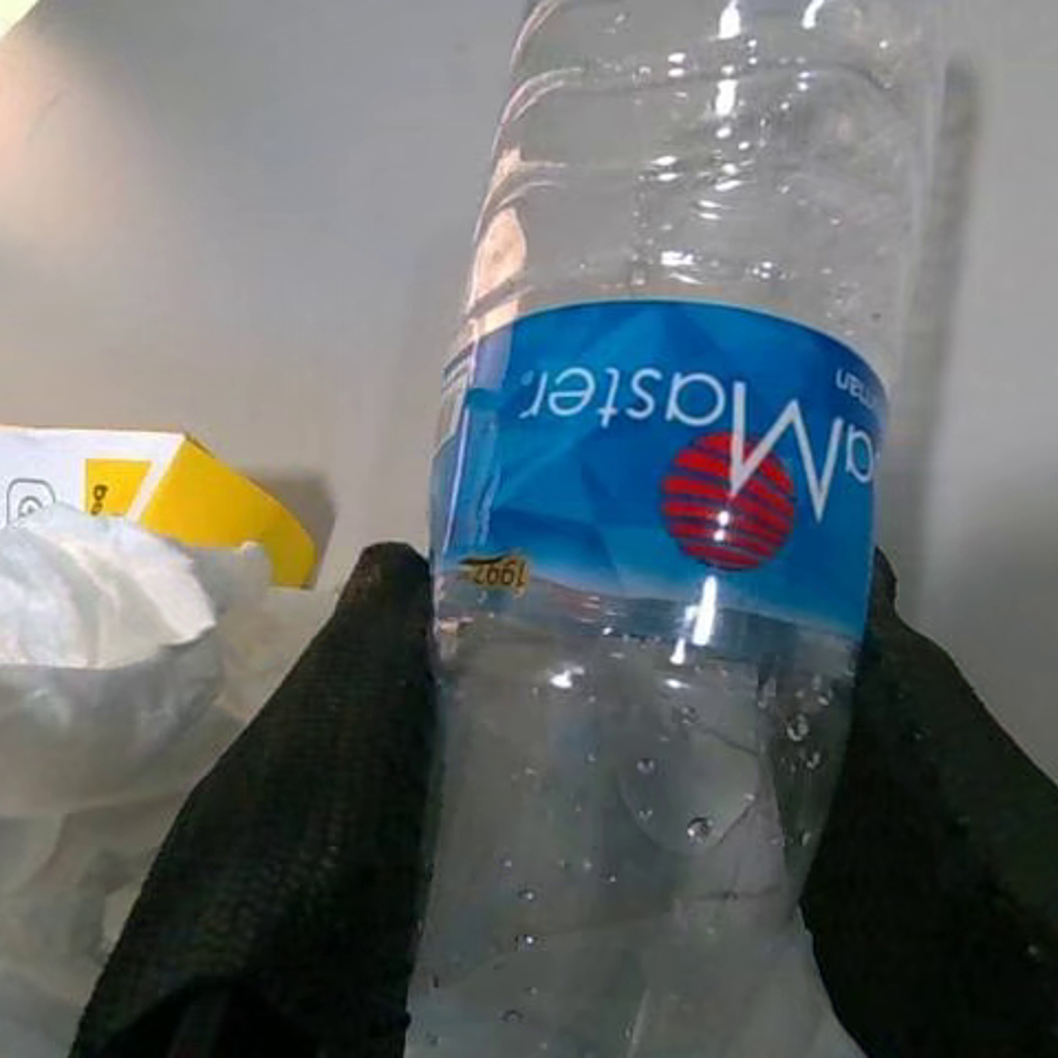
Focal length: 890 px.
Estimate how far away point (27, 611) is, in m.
0.112
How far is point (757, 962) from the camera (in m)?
0.073
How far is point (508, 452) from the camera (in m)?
0.076
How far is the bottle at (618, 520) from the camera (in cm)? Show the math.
Actual size ≈ 3.9 cm
Endpoints: (433, 493), (870, 557)
Size in the image = √((870 - 433)² + (557 - 493)²) = 442 px
Depth = focal length · actual size / size in the image = 890 · 3.9 / 442 = 7.9 cm
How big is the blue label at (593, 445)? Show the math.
Actual size ≈ 4.0 cm
Endpoints: (441, 425), (874, 483)
Size in the image = √((874 - 441)² + (483 - 425)²) = 437 px
